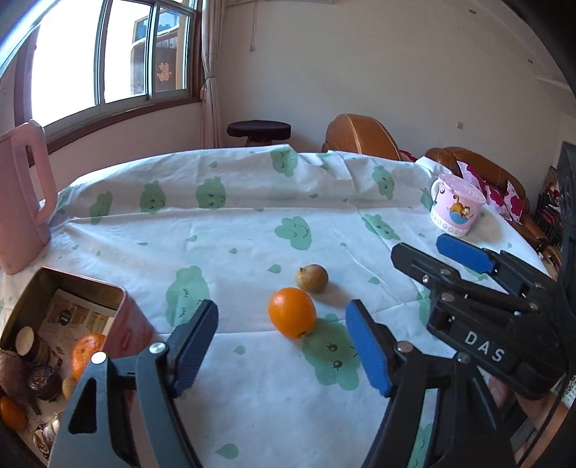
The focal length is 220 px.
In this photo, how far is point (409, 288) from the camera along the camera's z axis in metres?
0.20

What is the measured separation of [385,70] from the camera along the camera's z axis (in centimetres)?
154.9

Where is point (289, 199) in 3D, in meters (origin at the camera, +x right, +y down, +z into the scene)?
(0.012, -0.068, 0.312)

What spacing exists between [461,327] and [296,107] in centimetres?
243.9

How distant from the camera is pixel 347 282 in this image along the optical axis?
0.21 m

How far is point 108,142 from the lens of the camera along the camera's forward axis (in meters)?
0.89

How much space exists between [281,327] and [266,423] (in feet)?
0.23

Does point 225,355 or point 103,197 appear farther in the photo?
point 103,197

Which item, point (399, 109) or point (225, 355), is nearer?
point (225, 355)

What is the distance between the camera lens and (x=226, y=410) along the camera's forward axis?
112mm

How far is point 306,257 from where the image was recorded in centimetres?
23.3

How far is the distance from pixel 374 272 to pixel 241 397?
17.5 cm

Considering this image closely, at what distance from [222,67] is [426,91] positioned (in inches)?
88.44

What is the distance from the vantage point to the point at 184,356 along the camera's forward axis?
6.7 centimetres

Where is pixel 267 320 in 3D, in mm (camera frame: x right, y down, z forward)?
(-12, 60, 170)

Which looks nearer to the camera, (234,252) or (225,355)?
(225,355)

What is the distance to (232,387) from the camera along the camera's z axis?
12.5 centimetres

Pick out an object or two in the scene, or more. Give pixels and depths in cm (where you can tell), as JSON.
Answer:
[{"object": "small brownish-yellow fruit", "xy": [312, 278], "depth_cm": 18.7}, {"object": "pink tin box", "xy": [90, 306]}, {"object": "orange", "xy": [292, 311], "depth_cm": 15.0}, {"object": "cloud-print tablecloth", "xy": [252, 230], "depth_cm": 26.2}]
